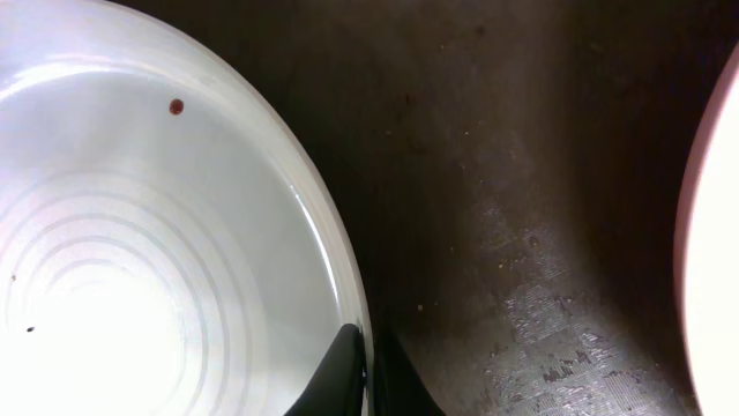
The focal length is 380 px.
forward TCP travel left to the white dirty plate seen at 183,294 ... 2.3cm
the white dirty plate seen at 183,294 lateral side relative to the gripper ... Left
